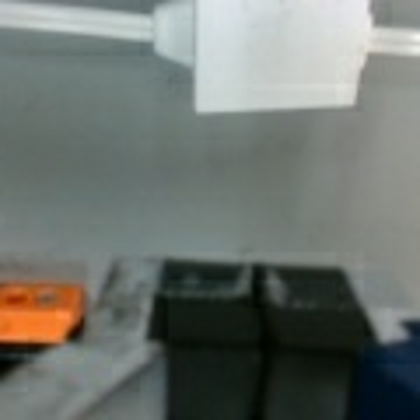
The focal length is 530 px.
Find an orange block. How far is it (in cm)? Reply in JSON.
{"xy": [47, 313], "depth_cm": 18.3}
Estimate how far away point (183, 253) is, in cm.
18.9
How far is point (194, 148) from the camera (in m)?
0.172
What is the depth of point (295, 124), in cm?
17.0
